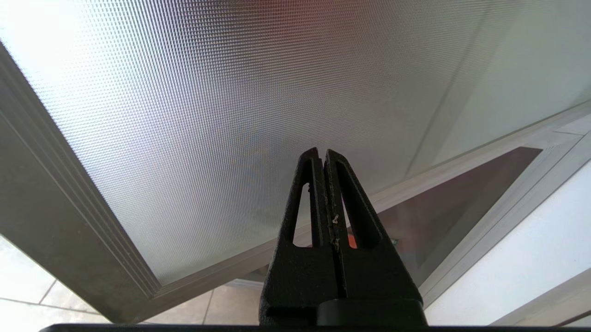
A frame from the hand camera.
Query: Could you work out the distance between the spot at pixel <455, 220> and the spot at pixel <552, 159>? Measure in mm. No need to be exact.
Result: It comes to 209mm.
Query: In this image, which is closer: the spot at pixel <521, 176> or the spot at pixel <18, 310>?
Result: Looks like the spot at pixel <521, 176>.
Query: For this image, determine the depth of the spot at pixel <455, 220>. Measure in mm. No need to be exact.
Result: About 623mm.
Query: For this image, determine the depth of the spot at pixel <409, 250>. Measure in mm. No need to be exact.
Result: Approximately 730mm.
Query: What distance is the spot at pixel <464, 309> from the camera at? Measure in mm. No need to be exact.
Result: Looks like 751mm.
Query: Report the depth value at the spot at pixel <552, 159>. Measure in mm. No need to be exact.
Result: Depth: 473mm.
